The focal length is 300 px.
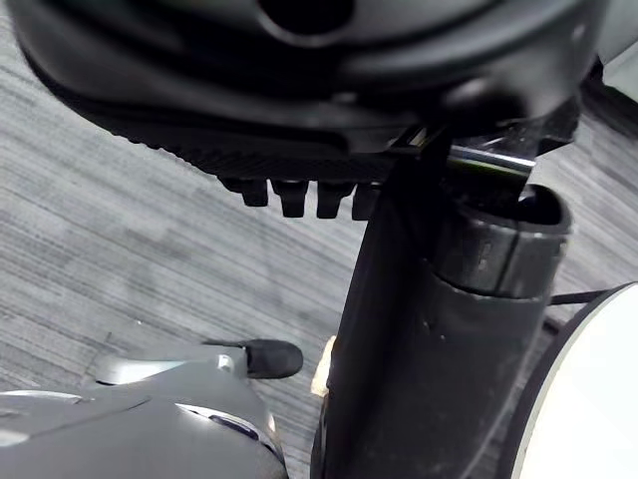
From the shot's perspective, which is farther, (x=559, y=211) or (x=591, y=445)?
(x=591, y=445)

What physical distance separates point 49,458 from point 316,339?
54.6 cm

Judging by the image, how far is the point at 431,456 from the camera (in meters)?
0.07

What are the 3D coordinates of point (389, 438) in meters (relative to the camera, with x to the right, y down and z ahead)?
(0.013, 0.041, 0.067)

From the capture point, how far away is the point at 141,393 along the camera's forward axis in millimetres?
185

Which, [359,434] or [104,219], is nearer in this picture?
[359,434]

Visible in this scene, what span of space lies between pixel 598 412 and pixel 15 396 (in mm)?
513

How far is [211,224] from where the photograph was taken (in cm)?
58.6

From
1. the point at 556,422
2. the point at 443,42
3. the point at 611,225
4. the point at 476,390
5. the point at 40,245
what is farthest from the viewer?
the point at 611,225

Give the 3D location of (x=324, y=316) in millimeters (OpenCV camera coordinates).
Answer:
(-14, 128, 624)

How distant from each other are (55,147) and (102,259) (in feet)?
0.75

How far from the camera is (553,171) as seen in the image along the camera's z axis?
100.3 centimetres

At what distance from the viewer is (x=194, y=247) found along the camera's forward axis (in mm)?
571

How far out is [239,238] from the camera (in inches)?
23.49

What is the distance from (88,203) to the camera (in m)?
0.54

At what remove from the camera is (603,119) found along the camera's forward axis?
115.6 centimetres

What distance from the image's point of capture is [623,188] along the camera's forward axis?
1.09m

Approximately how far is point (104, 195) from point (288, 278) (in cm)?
36.9

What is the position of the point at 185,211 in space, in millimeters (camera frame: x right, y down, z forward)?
(-280, -86, 575)

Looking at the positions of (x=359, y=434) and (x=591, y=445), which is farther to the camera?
(x=591, y=445)

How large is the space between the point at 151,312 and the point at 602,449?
670 mm

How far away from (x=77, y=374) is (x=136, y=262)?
0.666ft

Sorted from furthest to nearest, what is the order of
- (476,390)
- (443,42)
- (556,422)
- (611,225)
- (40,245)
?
(611,225), (40,245), (556,422), (476,390), (443,42)
